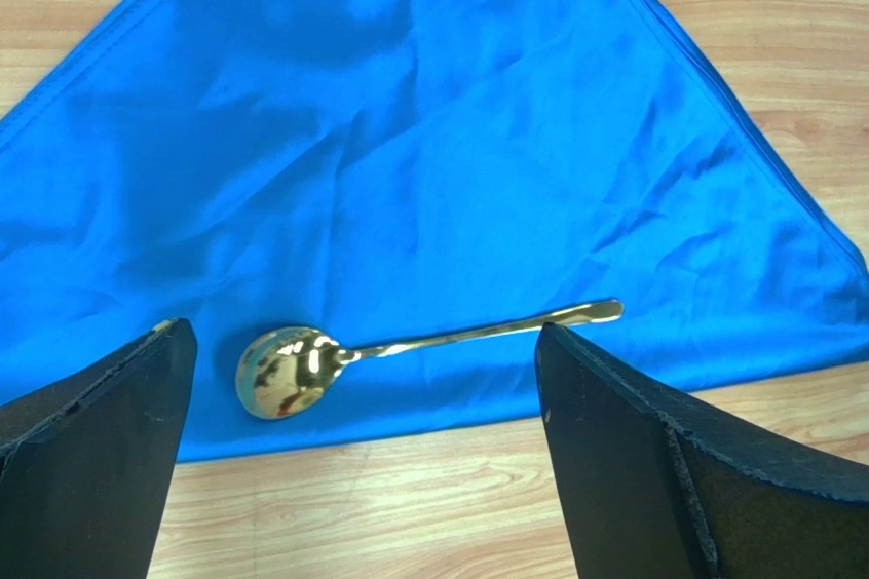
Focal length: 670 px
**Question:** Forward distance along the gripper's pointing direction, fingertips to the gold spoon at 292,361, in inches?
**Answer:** 2.8 in along the approach axis.

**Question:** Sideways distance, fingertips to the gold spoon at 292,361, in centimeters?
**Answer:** My estimate is 3.3 cm left.

